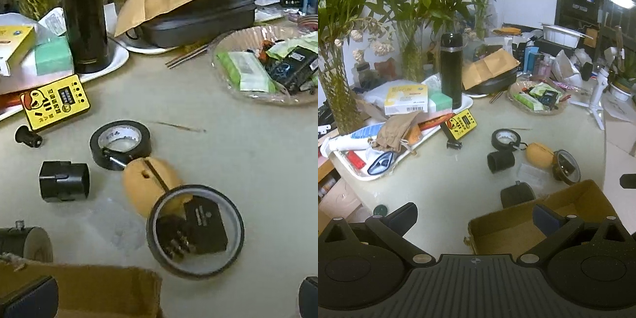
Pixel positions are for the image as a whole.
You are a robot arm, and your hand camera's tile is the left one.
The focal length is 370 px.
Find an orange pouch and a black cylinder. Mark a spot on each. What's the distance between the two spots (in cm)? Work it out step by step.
Orange pouch: pixel (146, 183), depth: about 34.9 cm
Black cylinder: pixel (64, 182), depth: about 36.3 cm
Offset across the image: about 8.5 cm
Depth offset = 36.3 - 34.9 = 1.4 cm
Straight-line distance = sqrt(offset across the image^2 + depth offset^2) = sqrt(8.5^2 + 1.4^2) = 8.6 cm
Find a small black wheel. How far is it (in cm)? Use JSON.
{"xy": [20, 245], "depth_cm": 27.9}
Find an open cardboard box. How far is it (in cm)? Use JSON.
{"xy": [97, 311], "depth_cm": 28.9}
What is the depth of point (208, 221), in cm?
34.5
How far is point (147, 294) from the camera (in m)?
0.259
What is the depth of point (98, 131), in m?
0.441
